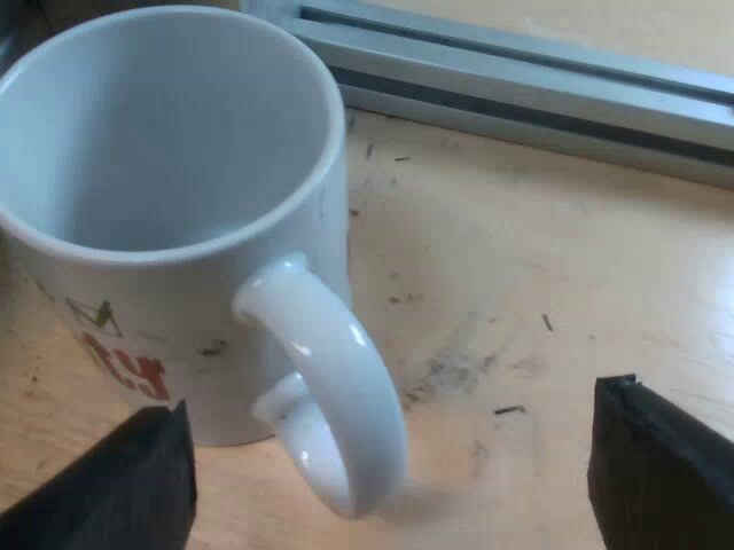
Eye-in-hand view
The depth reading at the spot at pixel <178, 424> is 4.2 inches.
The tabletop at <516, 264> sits 10.0 inches from the camera.
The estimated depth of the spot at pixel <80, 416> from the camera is 8.6 inches.
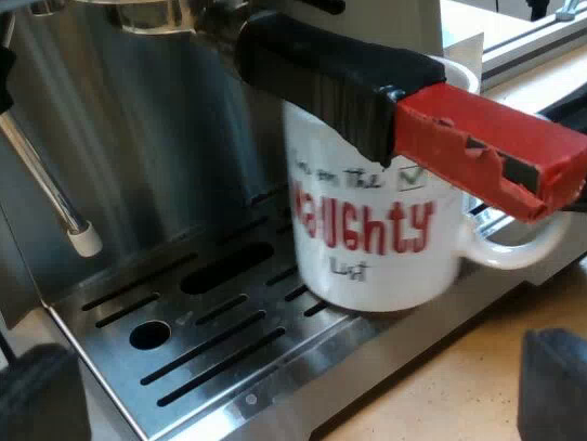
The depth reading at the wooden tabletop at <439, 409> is 12.9 inches.
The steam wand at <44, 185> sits 11.8 inches from the camera.
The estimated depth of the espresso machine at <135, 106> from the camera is 12.5 inches.
